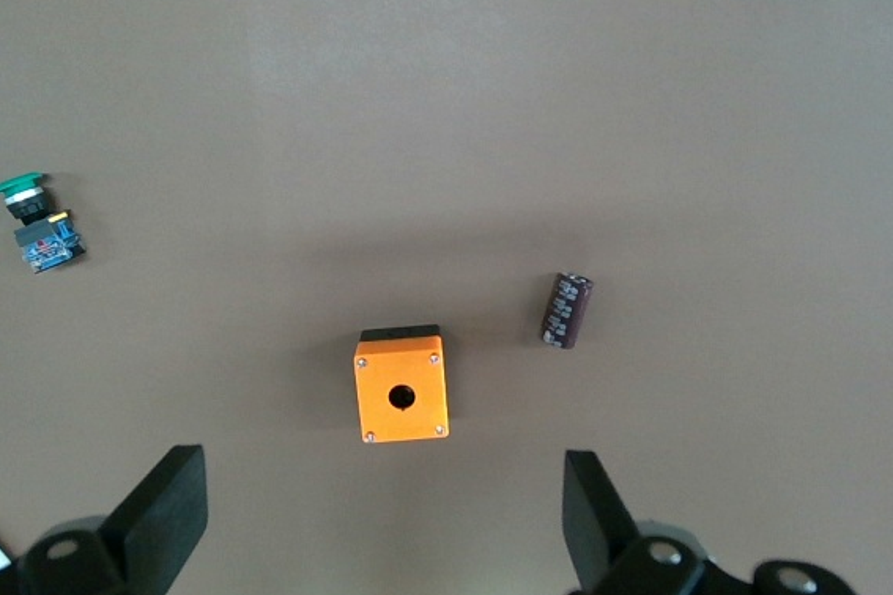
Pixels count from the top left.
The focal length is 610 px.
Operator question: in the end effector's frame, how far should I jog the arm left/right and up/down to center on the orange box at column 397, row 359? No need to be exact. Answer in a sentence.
It's 1 centimetre left and 7 centimetres down.
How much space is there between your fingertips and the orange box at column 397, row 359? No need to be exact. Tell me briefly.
About 33 centimetres straight-line.
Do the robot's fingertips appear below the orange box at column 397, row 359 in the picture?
Yes.
